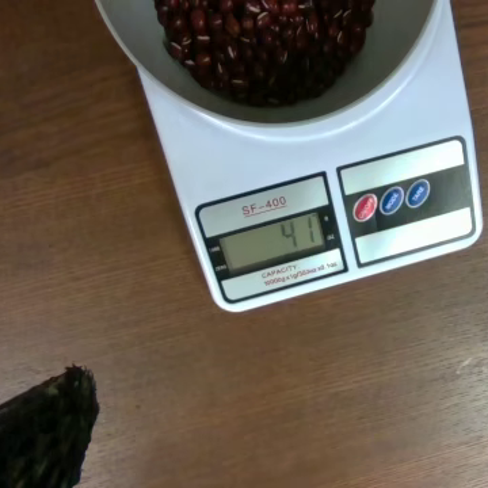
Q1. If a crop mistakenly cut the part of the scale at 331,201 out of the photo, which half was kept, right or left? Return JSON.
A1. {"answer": "left"}

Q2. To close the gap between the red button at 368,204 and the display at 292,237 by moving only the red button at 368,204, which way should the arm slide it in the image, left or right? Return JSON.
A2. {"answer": "left"}

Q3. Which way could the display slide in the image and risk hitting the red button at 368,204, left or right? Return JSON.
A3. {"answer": "right"}

